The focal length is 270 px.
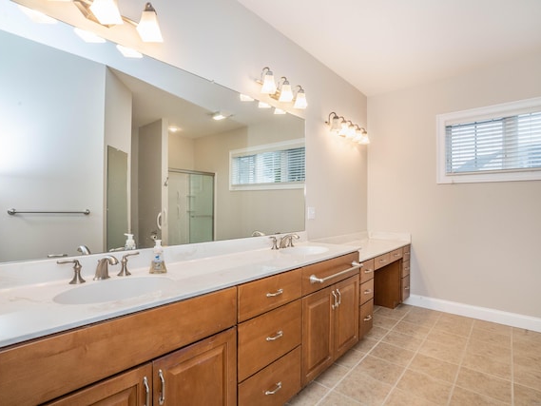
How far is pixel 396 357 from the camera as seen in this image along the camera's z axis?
2180mm

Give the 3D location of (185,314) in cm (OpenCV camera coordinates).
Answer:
(-32, 42, 102)

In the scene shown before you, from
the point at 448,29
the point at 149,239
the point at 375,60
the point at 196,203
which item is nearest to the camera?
the point at 149,239

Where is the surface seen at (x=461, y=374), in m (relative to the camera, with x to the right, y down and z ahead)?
(1.35, 1.21, 1.98)

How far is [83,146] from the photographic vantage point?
4.04ft

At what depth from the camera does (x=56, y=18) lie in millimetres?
1141

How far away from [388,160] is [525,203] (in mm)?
1369

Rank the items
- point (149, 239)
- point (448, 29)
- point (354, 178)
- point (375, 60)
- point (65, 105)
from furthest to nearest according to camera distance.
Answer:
1. point (354, 178)
2. point (375, 60)
3. point (448, 29)
4. point (149, 239)
5. point (65, 105)

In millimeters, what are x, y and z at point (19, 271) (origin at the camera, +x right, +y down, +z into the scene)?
(-1010, 275, 1056)

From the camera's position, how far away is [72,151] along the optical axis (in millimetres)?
1198

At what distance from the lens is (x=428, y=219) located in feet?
10.7

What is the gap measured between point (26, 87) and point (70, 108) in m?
0.16

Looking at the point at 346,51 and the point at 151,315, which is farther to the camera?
the point at 346,51

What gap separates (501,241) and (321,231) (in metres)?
1.84

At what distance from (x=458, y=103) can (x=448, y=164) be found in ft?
2.23

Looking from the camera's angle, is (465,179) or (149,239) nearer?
(149,239)

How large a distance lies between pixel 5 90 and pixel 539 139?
3.98 meters

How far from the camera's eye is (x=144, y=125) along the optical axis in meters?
1.49

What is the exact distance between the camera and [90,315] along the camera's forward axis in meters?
0.80

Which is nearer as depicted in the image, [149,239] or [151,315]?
[151,315]

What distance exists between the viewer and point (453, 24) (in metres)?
2.24

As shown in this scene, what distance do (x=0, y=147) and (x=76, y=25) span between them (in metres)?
0.64

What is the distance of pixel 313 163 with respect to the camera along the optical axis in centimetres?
267
